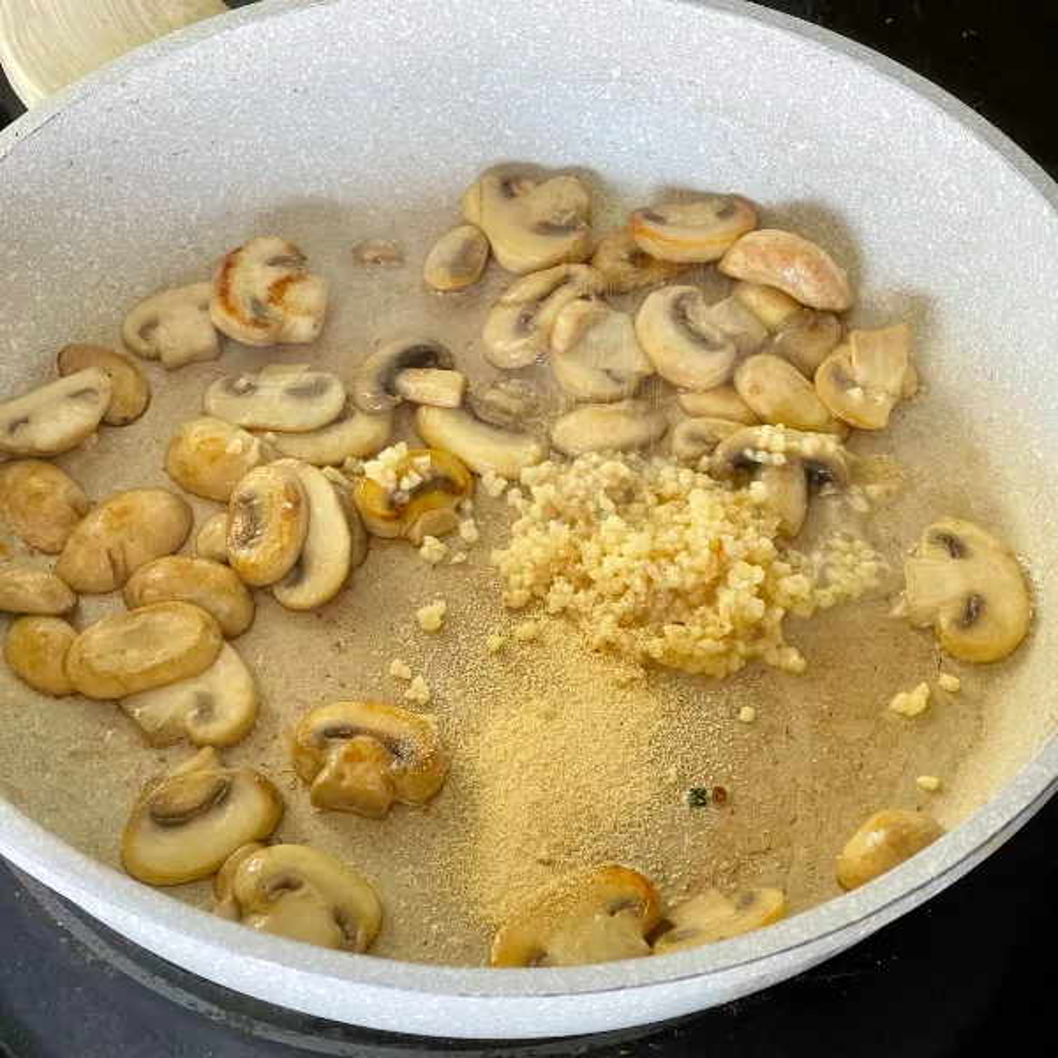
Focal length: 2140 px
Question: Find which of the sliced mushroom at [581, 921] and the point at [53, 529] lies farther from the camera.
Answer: The point at [53, 529].

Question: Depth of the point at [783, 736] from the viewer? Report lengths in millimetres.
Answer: 534 millimetres or so.

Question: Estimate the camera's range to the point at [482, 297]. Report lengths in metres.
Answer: It's roughly 0.633 metres from the lens.

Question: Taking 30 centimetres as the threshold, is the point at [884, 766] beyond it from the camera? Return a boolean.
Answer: true

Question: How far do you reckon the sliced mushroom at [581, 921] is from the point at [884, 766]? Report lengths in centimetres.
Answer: My estimate is 9.4 centimetres.

